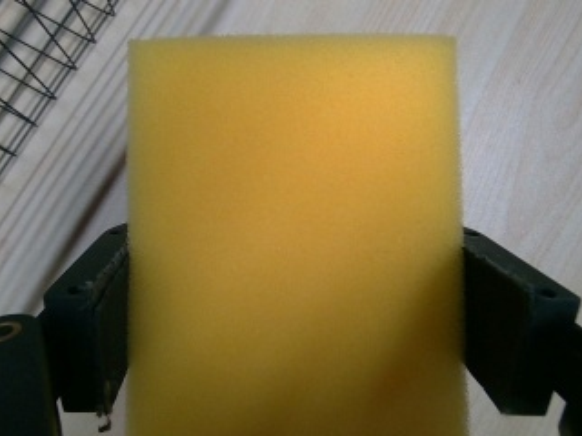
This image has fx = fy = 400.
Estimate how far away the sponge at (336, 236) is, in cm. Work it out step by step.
Physical size ≈ 6.7 cm
Endpoints: (130, 236), (461, 236)
Apparent size = 461 − 130 = 331 px
Depth = focal length × physical size / apparent size = 400 × 6.7 / 331 = 8.1 cm
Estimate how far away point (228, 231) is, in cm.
7.6
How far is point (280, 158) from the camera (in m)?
0.076
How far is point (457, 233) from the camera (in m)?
0.080
